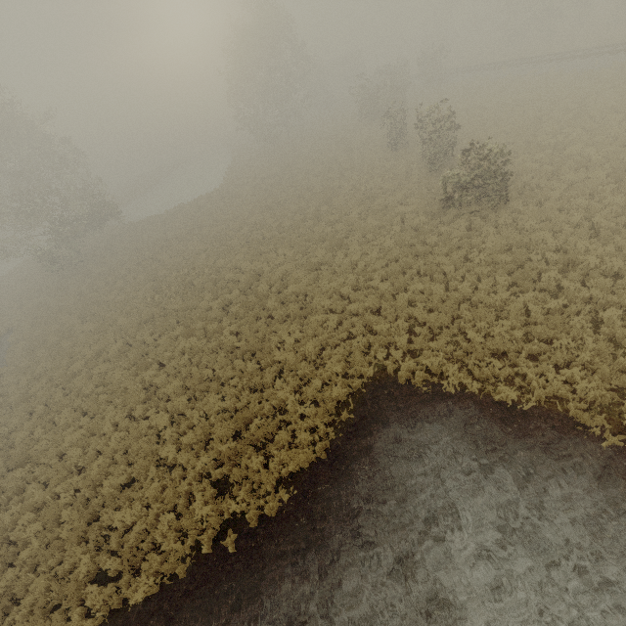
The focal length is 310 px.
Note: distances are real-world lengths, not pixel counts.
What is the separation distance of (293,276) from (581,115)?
63.9 feet

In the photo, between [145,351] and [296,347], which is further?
[145,351]

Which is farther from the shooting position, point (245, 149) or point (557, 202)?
point (245, 149)

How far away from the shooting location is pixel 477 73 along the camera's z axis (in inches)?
1324

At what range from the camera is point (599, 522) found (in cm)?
637

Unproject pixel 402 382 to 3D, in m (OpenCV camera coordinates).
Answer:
(2.87, 2.24, 10.03)

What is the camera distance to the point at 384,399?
32.6ft

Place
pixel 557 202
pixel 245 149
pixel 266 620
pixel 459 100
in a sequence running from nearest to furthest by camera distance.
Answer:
pixel 266 620
pixel 557 202
pixel 459 100
pixel 245 149

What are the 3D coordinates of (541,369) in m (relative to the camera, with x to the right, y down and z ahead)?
(6.22, 1.53, 8.52)

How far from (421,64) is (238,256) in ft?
111

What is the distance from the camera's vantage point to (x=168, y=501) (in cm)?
943

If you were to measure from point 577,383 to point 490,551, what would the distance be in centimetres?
481

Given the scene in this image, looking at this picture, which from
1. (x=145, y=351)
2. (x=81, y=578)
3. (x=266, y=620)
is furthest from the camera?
(x=145, y=351)

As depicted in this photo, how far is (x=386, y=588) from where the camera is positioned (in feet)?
22.1

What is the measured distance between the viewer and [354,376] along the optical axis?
10977 mm

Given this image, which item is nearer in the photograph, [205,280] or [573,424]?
[573,424]

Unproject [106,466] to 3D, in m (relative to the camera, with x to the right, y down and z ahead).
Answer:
(-7.61, 5.63, 11.52)

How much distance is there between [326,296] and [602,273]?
32.5 feet

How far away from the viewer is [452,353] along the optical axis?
10273 millimetres

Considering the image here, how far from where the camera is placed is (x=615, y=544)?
6.09 meters
